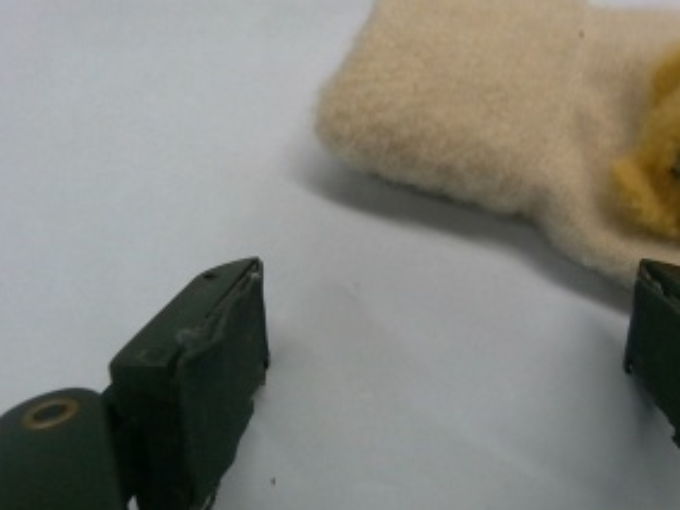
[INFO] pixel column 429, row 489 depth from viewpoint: 0.096m
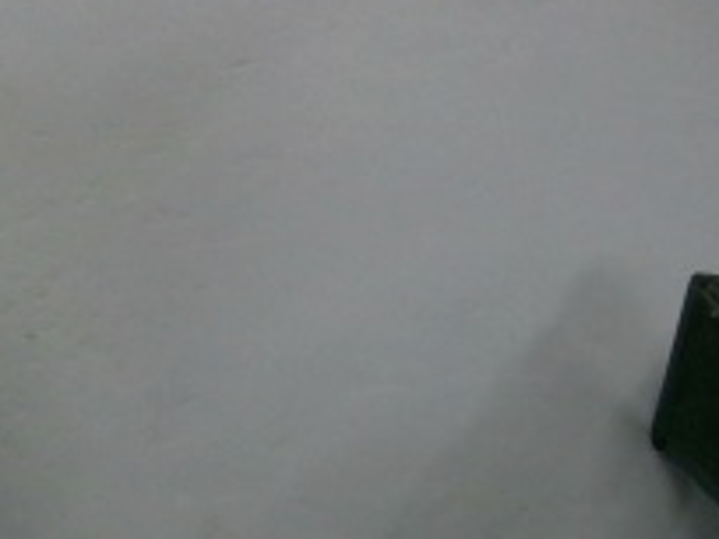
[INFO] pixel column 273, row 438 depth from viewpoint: 0.094m
